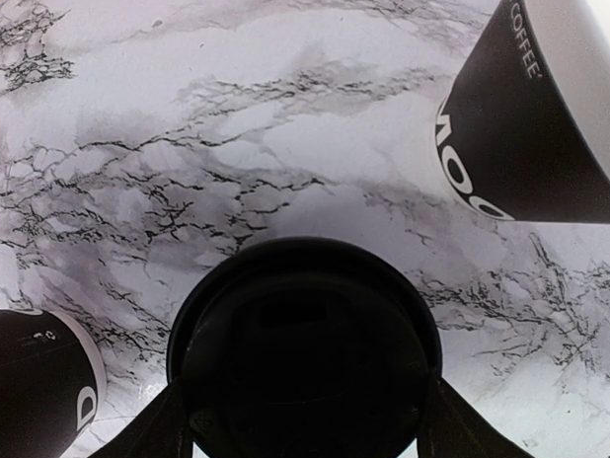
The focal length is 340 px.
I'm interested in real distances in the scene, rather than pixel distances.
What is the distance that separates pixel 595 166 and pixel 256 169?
0.401 feet

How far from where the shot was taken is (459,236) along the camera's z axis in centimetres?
14.1

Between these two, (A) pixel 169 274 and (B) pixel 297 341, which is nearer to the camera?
(B) pixel 297 341

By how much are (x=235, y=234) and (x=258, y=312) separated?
58 mm

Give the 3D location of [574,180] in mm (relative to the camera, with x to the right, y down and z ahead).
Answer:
(60, -11, 59)

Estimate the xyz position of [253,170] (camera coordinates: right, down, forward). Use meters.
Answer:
(-0.022, -0.025, 0.142)

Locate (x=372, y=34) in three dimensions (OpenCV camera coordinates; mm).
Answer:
(33, -96, 147)

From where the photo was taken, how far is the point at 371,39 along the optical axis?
14.6 cm

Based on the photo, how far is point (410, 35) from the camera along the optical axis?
14.7 cm

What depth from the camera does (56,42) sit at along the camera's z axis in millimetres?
148

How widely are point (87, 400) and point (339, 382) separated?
11.0 cm

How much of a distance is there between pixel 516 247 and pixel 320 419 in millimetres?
119

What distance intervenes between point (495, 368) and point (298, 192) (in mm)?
125

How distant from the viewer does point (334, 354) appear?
0.288 ft

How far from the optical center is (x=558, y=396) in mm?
135

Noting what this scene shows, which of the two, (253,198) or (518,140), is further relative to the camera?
(253,198)

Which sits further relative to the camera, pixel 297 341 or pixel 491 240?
pixel 491 240

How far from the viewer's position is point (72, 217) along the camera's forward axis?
0.141m

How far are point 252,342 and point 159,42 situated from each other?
0.498 ft

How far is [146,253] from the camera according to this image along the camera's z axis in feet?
0.460

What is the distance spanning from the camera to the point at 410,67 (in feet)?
0.477
